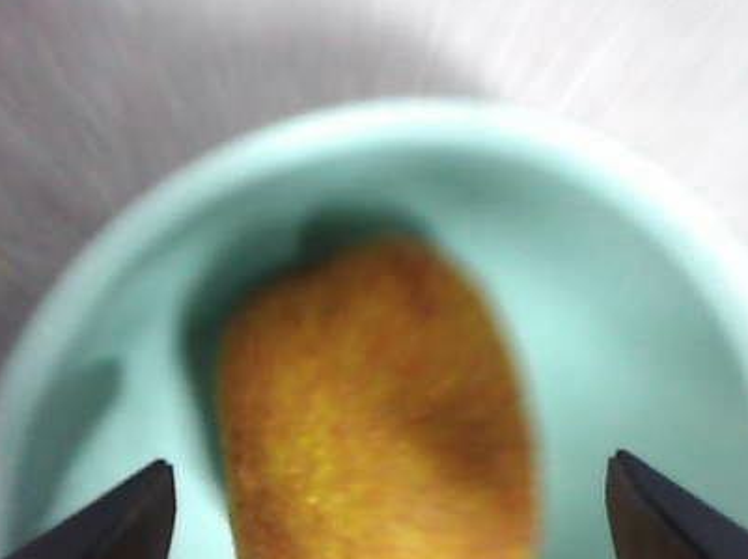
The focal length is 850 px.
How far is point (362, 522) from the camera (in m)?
0.13
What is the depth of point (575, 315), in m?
0.16
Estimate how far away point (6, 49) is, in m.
0.16
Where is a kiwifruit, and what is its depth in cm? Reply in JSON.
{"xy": [377, 449], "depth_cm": 12.9}
